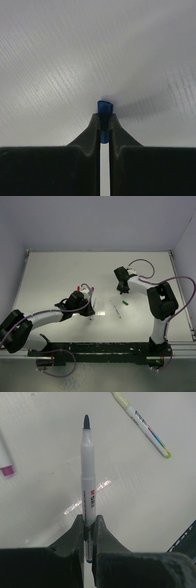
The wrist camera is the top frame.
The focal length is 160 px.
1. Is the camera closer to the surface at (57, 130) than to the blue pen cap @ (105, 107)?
no
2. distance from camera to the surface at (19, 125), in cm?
It's roughly 16.7 cm from the lens.
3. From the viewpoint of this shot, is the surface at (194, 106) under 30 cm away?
yes
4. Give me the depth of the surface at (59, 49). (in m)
That's 0.136 m.
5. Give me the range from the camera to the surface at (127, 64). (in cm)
The camera is 13.3 cm from the surface at (127, 64).
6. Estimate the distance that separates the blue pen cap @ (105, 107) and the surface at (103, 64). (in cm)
Roughly 3.7 cm.
